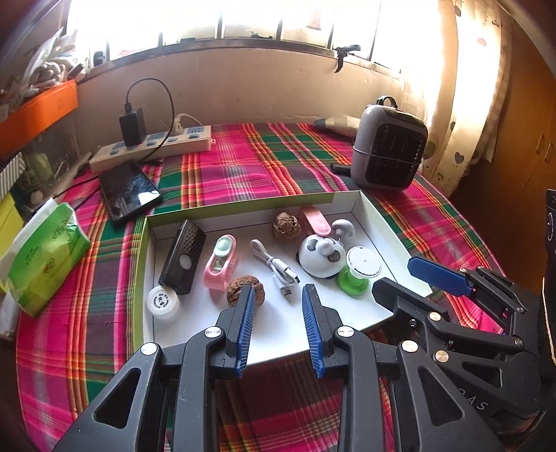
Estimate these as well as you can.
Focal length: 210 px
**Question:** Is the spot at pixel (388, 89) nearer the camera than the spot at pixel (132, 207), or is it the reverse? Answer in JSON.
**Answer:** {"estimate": "spot at pixel (132, 207)"}

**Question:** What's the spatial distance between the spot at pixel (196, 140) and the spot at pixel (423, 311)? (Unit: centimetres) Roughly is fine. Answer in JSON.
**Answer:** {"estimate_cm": 38}

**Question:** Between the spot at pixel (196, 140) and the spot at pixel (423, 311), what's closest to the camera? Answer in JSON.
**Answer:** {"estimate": "spot at pixel (423, 311)"}

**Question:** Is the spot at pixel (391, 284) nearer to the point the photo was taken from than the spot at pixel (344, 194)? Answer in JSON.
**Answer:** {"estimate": true}

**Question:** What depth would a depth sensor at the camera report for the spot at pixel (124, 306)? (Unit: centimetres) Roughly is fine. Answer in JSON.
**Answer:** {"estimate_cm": 15}

